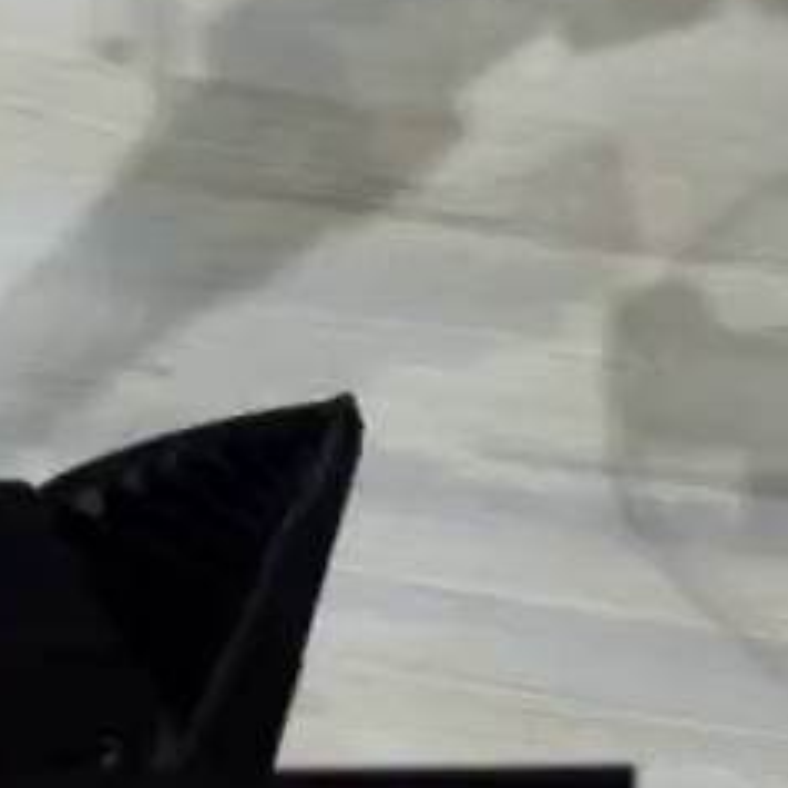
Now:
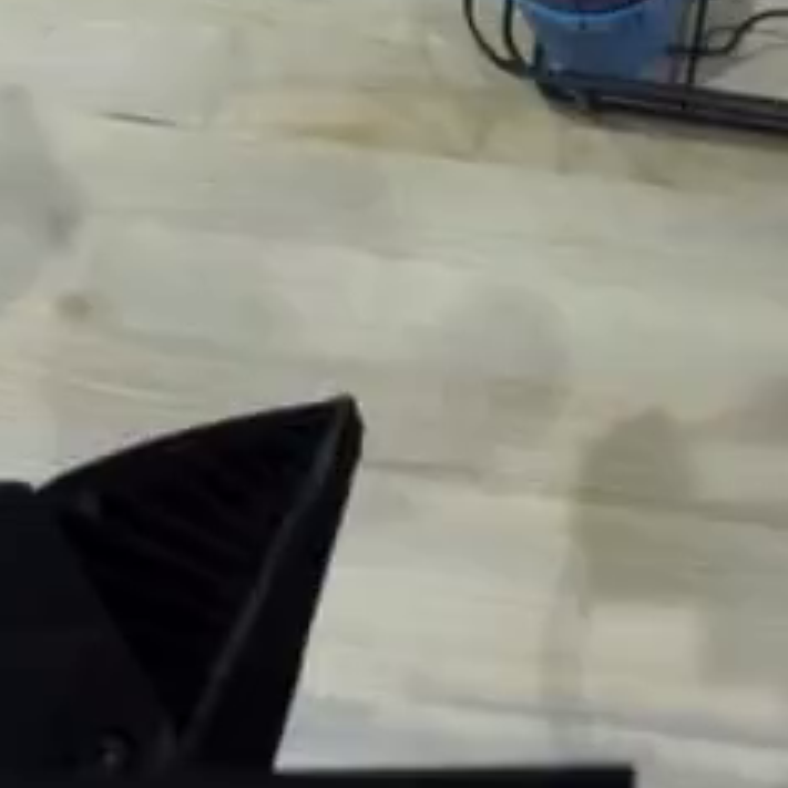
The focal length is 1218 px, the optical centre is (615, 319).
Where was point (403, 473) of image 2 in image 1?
[456, 227]
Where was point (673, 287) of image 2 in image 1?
[751, 23]
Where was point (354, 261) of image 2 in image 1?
out of view
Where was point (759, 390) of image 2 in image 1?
out of view
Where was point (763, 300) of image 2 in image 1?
out of view
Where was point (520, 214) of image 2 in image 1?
out of view
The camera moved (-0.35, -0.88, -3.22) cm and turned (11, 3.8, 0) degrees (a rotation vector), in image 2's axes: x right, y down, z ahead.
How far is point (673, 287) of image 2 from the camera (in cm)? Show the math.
Same point in image 1: (751, 23)
Lens distortion: small
With the camera's turn undone = (751, 23) rotated by (-11, -3.8, 0) degrees = (667, 263)
Disparity in y = 263 - 287 = -24 px
Pixels from centre = 263 - 319 = -56 px
Depth = (focal length * move down - pixels from centre * move ahead) / disparity = (1218 * (-0.88) - (-56) * (-3.22)) / (-24) = (-1071.84 - 180.32) / (-24) = -1252.16 / (-24) = 52.2 cm
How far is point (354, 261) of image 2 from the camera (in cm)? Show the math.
Same point in image 1: out of view, so can't triangulate
Depth by eye: about 52.0 cm
